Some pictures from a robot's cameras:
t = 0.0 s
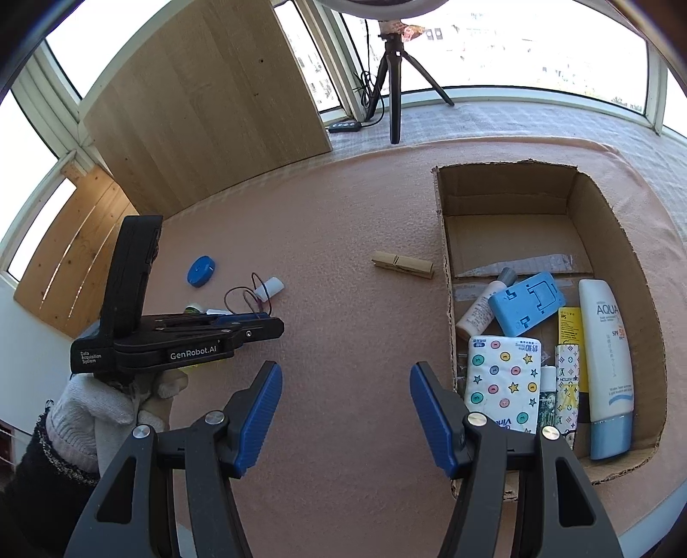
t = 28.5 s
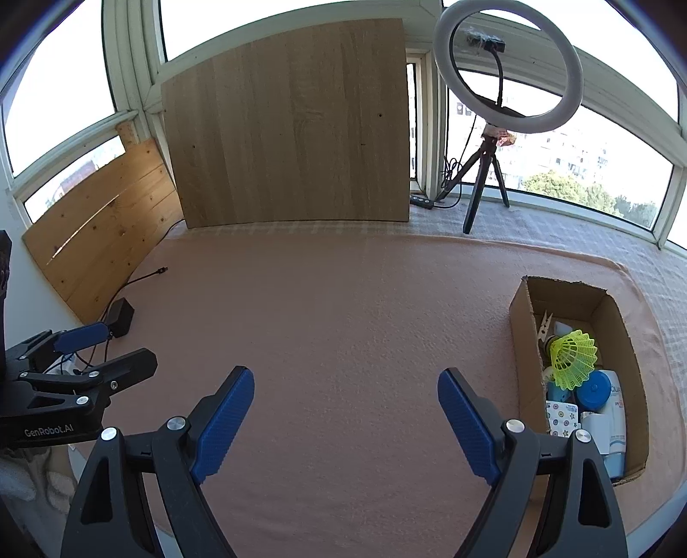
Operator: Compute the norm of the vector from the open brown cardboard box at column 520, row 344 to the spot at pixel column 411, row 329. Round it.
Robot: 14cm.
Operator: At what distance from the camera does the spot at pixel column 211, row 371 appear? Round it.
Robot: 31cm.
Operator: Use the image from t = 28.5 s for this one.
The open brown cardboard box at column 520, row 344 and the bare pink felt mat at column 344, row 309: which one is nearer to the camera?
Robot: The open brown cardboard box.
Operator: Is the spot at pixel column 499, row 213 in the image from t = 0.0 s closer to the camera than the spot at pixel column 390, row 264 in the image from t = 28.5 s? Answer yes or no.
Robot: Yes.
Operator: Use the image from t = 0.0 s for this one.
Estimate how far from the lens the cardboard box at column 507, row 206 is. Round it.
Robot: 22cm.
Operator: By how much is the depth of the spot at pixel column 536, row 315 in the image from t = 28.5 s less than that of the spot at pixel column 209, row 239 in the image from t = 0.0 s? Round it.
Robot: 10cm.
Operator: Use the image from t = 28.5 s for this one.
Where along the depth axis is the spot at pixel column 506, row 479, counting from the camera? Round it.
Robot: 5cm.
